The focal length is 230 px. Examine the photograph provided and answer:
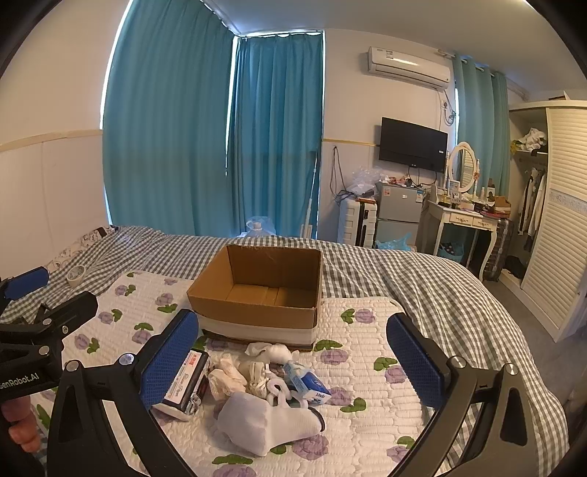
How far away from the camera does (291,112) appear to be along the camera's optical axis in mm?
2006

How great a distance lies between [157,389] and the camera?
62 mm

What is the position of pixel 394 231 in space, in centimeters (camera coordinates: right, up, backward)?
(88.6, 13.0, -182.0)

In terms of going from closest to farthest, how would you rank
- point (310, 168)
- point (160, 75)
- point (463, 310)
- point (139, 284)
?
point (463, 310) → point (139, 284) → point (160, 75) → point (310, 168)

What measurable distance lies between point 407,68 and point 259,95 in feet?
5.052

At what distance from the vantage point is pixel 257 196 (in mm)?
2360

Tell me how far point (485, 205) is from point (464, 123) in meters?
0.876

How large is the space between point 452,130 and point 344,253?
7.226ft

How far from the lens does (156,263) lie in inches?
24.04

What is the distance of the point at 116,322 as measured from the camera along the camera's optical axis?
384 millimetres

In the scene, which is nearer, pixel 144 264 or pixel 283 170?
pixel 144 264

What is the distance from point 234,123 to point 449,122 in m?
2.278

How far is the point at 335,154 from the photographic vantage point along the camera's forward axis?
2.053m

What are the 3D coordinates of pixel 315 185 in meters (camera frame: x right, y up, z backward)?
(0.233, 0.610, -2.225)

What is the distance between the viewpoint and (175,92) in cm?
112.7

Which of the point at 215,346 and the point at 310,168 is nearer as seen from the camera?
the point at 215,346

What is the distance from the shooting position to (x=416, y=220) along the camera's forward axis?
69.49 inches
